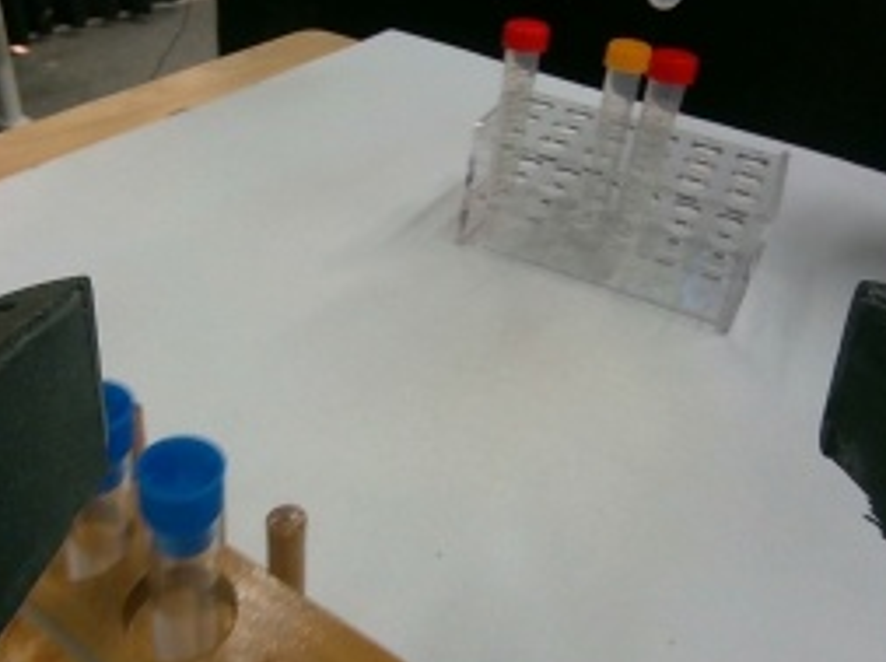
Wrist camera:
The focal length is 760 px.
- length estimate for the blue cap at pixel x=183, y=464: 0.022 m
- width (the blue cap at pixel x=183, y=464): 0.014 m
